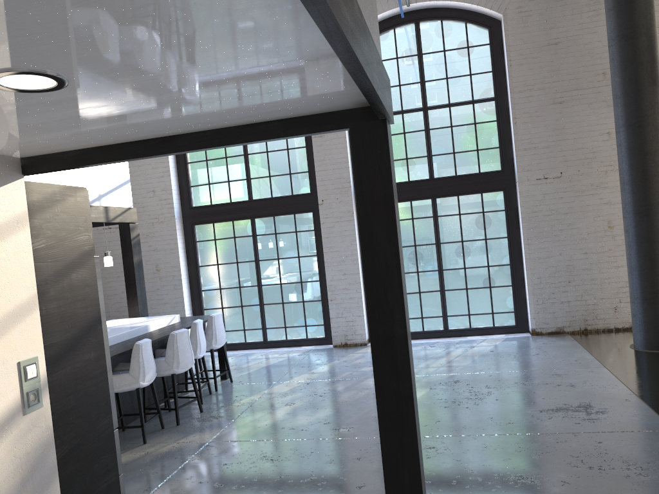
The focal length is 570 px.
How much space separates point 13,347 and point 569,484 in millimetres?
3362

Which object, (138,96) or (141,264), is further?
(141,264)

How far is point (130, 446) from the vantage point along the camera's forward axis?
530 cm

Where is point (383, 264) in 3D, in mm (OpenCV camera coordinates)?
(223, 37, 2370)

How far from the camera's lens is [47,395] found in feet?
9.47

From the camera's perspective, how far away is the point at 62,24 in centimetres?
133

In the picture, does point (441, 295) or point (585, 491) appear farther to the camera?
point (441, 295)

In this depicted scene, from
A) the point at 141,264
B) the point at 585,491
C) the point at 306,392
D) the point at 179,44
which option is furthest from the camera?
the point at 141,264

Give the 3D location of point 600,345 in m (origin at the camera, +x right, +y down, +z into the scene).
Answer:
(3.51, 1.17, 7.39)

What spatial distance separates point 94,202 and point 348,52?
596 centimetres

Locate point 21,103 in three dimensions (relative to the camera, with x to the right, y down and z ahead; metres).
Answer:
(-1.04, -0.51, 1.92)

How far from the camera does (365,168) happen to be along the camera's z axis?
7.76ft

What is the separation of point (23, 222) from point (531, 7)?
7.78 meters

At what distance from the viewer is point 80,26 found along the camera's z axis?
4.42 ft

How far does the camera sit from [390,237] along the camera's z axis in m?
2.36

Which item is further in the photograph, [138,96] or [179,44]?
[138,96]

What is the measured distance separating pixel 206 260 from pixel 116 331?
371cm

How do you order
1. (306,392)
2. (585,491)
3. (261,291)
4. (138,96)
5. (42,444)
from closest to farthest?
(138,96)
(42,444)
(585,491)
(306,392)
(261,291)

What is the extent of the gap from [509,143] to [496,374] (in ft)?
12.6

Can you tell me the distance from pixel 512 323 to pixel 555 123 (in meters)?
3.05

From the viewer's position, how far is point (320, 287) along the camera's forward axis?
937 cm

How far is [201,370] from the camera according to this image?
7.50 meters

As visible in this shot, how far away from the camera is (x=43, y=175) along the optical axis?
5.92 meters
